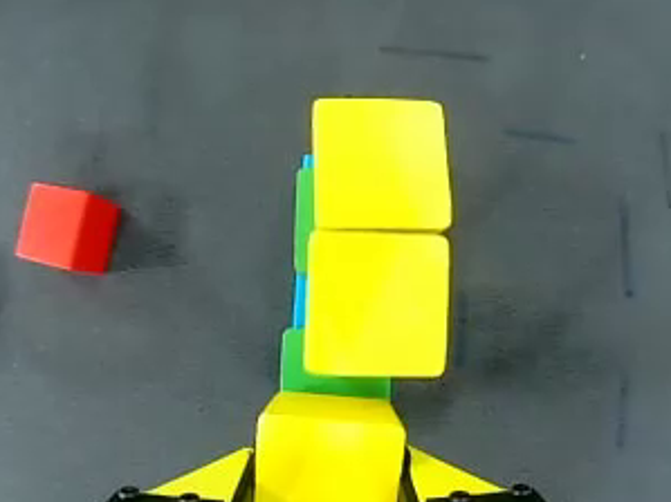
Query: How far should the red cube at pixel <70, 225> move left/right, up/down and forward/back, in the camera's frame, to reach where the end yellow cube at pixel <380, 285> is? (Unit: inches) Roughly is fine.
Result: right by 4, down by 1, back by 2
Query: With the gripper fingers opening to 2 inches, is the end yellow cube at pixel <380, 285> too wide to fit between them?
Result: Nope
